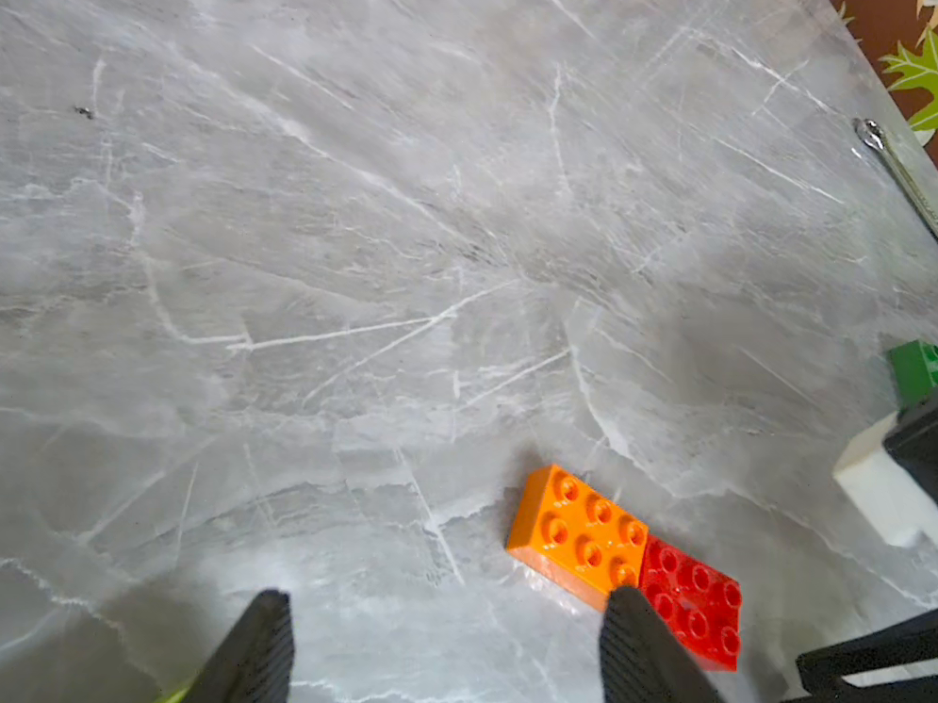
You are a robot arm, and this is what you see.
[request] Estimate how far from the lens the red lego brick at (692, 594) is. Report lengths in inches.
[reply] 9.9
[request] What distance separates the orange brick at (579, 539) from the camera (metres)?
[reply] 0.241
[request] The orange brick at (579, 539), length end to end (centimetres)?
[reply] 5.2
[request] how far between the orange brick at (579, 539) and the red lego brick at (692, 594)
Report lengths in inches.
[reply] 2.1
